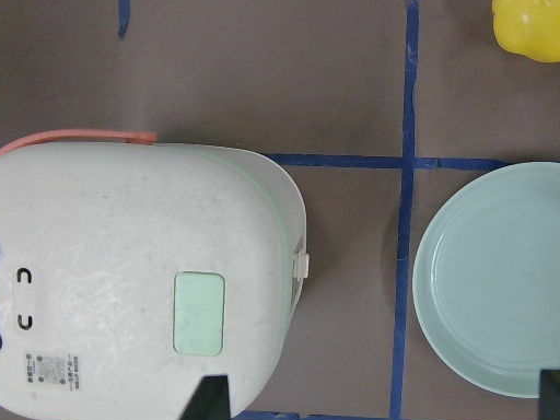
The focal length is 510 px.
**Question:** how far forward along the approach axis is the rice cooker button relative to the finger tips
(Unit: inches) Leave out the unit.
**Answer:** 4.2

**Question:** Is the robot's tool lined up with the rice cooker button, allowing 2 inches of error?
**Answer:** No.

